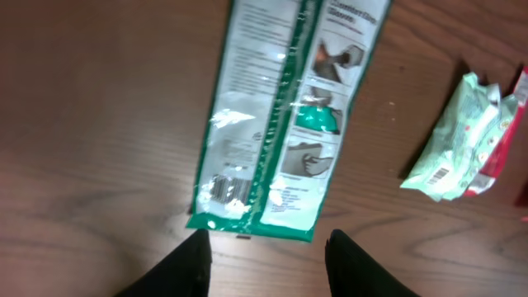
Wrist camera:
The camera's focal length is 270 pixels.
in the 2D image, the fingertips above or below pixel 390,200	below
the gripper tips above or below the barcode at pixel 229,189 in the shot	below
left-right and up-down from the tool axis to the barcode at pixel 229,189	left: 4 cm, down: 8 cm
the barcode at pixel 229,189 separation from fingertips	17 cm
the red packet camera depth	30 cm
